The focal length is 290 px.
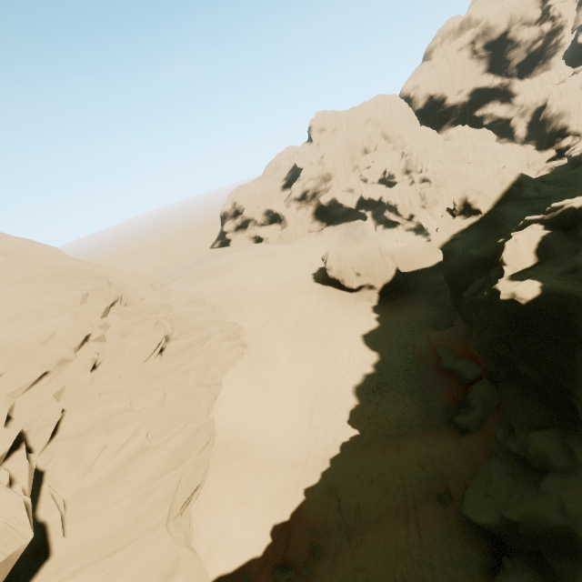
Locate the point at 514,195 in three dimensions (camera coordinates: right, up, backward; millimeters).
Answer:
(18868, 8108, -24594)

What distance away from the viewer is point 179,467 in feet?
40.2

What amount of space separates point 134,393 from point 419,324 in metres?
24.7

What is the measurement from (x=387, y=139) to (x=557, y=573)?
79.6m

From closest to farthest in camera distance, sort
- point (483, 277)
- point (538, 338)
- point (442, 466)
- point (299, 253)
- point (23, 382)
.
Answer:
point (23, 382), point (538, 338), point (442, 466), point (483, 277), point (299, 253)

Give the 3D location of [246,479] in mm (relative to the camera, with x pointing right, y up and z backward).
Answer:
(-2193, -9382, -14469)

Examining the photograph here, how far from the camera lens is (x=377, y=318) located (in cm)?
3053

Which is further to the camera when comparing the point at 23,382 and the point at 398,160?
the point at 398,160

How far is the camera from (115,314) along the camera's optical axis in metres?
18.1

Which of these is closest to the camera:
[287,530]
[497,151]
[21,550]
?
[21,550]

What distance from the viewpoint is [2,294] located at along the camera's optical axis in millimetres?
13023

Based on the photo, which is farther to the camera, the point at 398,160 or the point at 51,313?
the point at 398,160

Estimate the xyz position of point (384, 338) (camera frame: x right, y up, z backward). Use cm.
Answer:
(881, -451, -2750)

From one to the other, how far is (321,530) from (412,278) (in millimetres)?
31446

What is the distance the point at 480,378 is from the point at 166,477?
1859 cm

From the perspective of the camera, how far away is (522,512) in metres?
9.78

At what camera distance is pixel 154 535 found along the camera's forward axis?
9117 millimetres

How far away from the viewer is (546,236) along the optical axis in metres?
13.4

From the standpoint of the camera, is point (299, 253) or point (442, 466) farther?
point (299, 253)

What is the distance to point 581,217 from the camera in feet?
42.4

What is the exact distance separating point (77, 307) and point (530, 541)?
69.3 ft

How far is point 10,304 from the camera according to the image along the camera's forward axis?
41.5 feet

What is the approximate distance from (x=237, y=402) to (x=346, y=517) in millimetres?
8945
